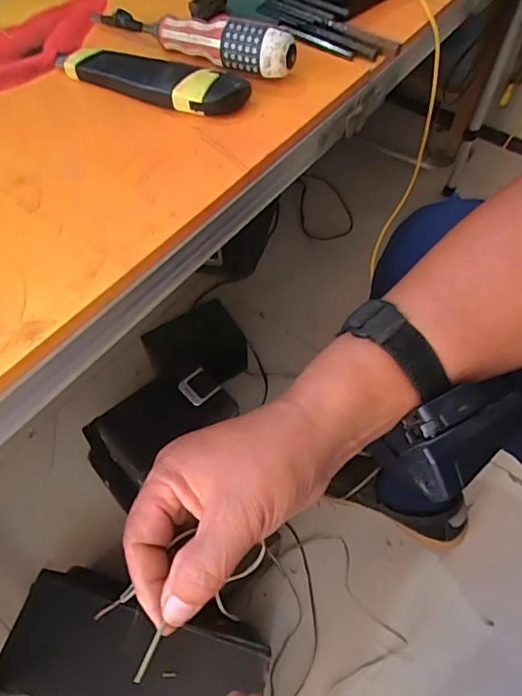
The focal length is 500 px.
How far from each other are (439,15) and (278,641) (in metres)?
0.679

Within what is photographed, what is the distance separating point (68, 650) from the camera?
52.6 cm

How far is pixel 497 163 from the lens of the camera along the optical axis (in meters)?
1.105

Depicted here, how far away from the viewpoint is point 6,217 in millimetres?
300

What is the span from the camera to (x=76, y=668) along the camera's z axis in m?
0.519

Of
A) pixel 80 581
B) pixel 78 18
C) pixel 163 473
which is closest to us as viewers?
pixel 163 473

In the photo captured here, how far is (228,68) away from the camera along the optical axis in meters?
0.369

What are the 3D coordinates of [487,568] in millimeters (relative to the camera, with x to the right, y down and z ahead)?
(311, 304, 687)

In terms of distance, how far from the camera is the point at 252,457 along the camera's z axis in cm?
24.1

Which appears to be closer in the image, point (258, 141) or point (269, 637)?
point (258, 141)

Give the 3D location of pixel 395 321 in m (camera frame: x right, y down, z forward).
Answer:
(0.074, -0.015, 0.274)

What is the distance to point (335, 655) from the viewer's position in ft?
2.013

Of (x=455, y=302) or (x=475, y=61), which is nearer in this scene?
(x=455, y=302)

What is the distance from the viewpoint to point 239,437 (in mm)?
250

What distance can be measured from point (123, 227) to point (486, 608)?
0.662 metres

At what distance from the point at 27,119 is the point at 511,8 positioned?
0.708m

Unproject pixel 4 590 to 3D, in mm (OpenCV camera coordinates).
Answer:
(-351, 332, 672)

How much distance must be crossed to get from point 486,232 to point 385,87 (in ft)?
0.673

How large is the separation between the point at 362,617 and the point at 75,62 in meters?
0.665

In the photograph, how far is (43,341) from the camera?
250mm

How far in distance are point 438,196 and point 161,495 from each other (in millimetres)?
1012

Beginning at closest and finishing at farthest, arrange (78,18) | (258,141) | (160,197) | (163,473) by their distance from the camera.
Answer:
(163,473), (160,197), (258,141), (78,18)

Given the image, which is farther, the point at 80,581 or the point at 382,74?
the point at 80,581
